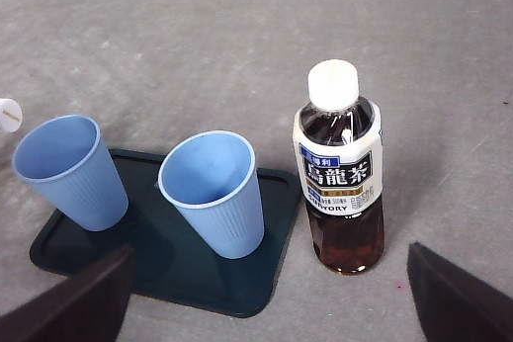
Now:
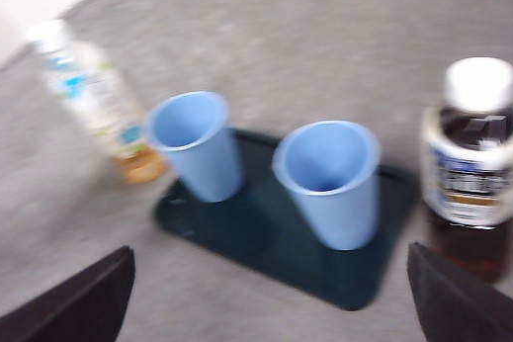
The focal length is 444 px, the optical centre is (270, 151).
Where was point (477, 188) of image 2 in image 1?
[341, 180]
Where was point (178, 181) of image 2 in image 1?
[59, 213]
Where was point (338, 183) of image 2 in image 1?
[223, 192]
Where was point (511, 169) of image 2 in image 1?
[365, 160]
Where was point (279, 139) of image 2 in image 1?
[164, 155]
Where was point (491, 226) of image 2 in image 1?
[357, 214]
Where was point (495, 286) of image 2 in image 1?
[377, 269]
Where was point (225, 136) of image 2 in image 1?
[105, 159]
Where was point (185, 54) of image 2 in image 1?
[61, 76]
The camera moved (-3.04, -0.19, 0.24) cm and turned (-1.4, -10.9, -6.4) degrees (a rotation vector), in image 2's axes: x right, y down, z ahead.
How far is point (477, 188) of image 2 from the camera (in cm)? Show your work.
Same point in image 1: (341, 180)
Lens distortion: small
With the camera's turn undone = (341, 180) rotated by (1.4, 10.9, 6.4) degrees = (428, 183)
Parallax in x = 428 - 477 = -49 px
Pixels from centre = 428 - 270 = 158 px
Depth = (focal length * move right - pixels from centre * move ahead) / parallax = (444 * (-3.04) - 158 * 0.24) / (-49) = (-1349.76 - 37.92) / (-49) = -1387.68 / (-49) = 28.3 cm
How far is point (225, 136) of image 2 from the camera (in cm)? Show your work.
Same point in image 1: (105, 159)
Lens distortion: small
With the camera's turn undone = (105, 159) rotated by (1.4, 10.9, 6.4) degrees = (196, 135)
Parallax in x = 196 - 225 = -29 px
Pixels from centre = 196 - 270 = -74 px
Depth = (focal length * move right - pixels from centre * move ahead) / parallax = (444 * (-3.04) - (-74) * 0.24) / (-29) = (-1349.76 - (-17.76)) / (-29) = -1332 / (-29) = 45.9 cm
